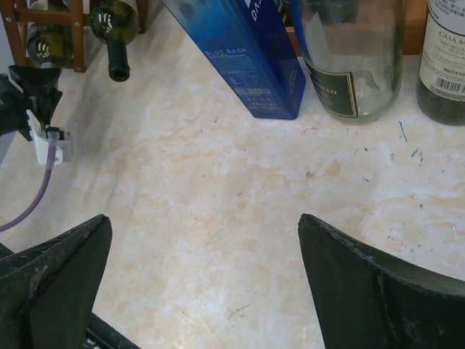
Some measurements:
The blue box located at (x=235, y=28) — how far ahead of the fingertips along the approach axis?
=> Approx. 17 cm.
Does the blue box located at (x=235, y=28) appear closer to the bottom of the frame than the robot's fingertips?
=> No.
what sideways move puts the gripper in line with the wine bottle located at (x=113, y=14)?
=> Left 14 cm.
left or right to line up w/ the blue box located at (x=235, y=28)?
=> Right.
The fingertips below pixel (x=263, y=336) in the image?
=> No.
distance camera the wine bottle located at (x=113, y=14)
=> Approx. 47 cm.
